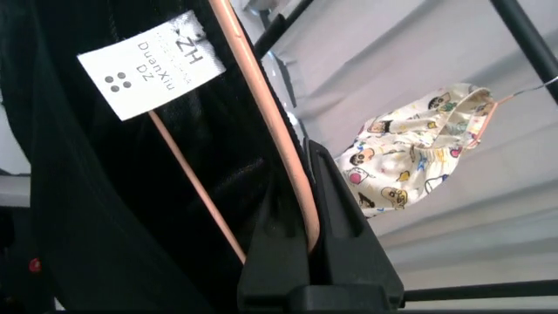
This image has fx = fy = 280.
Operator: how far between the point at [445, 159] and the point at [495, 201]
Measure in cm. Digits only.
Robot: 84.2
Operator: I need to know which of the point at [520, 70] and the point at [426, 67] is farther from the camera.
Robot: point at [426, 67]
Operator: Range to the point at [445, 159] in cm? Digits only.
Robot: 39.1
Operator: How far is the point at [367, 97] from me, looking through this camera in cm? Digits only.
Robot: 142.8
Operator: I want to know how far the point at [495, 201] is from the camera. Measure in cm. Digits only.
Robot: 100.4
